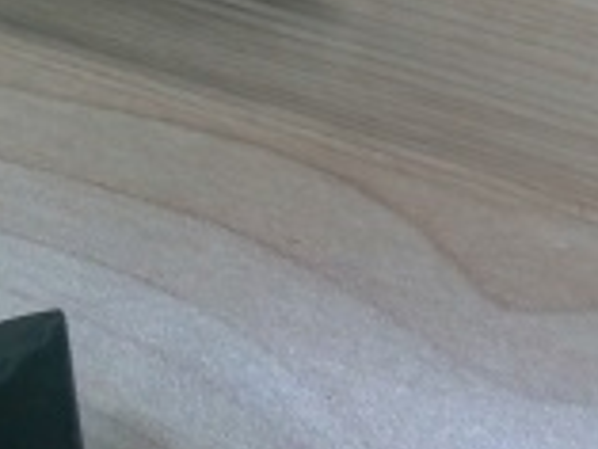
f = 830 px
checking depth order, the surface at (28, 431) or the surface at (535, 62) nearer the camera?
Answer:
It looks like the surface at (28, 431) is nearer.
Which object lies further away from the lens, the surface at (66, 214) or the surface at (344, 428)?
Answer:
The surface at (66, 214), it's more distant.
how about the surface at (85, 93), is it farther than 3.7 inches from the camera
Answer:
yep
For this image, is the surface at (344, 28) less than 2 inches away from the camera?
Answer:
nope
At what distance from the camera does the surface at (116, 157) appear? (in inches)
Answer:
About 5 inches from the camera.
